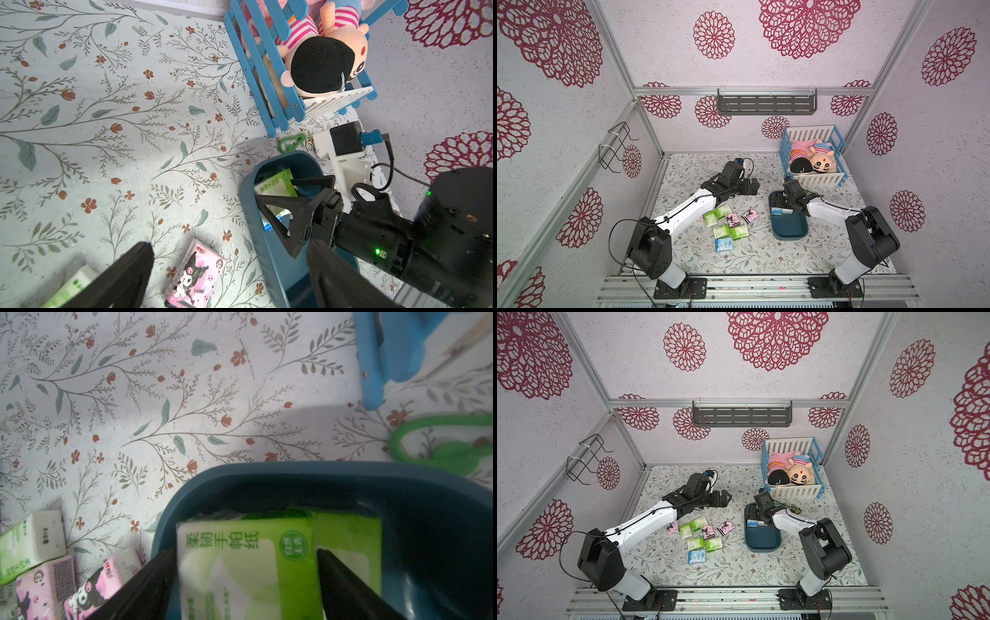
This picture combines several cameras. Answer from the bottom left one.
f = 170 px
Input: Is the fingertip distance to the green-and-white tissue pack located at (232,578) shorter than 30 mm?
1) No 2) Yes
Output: 2) Yes
